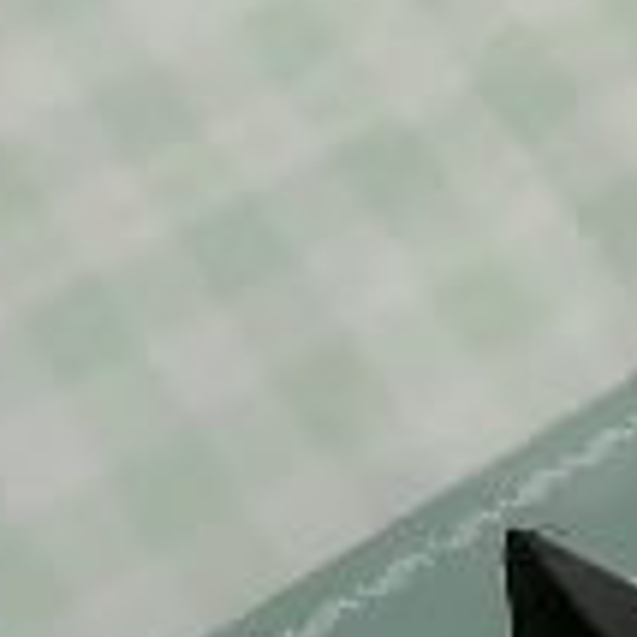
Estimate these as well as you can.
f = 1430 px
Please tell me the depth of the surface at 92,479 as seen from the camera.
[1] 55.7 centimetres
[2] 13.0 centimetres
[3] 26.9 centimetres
[1] 55.7 centimetres
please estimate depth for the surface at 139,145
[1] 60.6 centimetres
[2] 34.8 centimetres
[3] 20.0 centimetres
[1] 60.6 centimetres
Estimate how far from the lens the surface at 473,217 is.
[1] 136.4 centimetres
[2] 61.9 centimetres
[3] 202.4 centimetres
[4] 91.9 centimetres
[2] 61.9 centimetres
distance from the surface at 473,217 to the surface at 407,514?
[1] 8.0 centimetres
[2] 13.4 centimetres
[2] 13.4 centimetres
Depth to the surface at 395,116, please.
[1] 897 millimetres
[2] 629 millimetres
[2] 629 millimetres
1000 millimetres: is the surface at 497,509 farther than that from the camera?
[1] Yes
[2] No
[2] No
